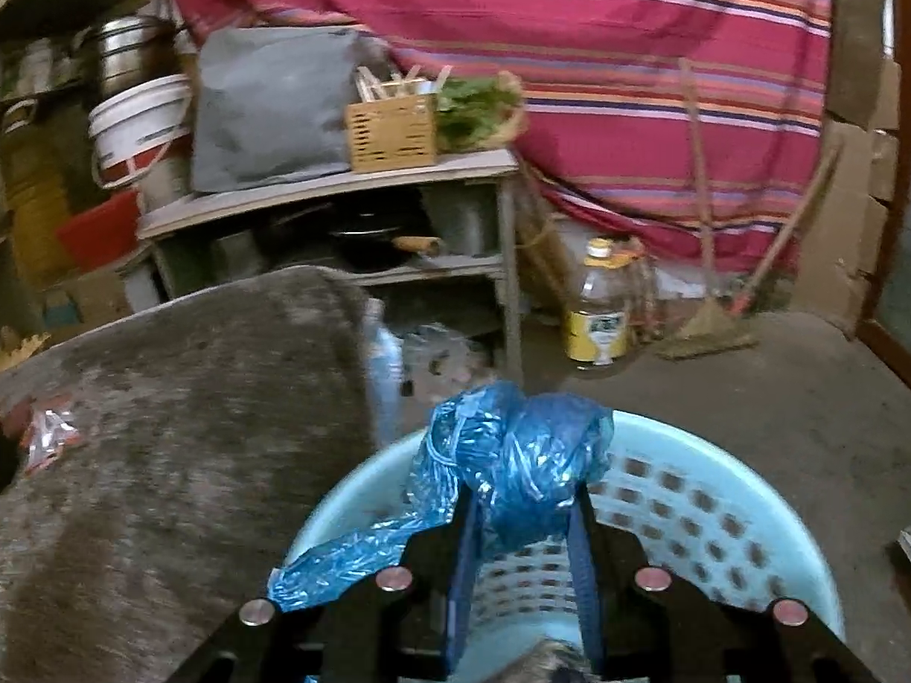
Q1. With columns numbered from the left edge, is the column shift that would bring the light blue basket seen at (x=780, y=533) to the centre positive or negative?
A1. Negative

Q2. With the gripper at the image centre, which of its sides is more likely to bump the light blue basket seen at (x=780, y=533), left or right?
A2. Right

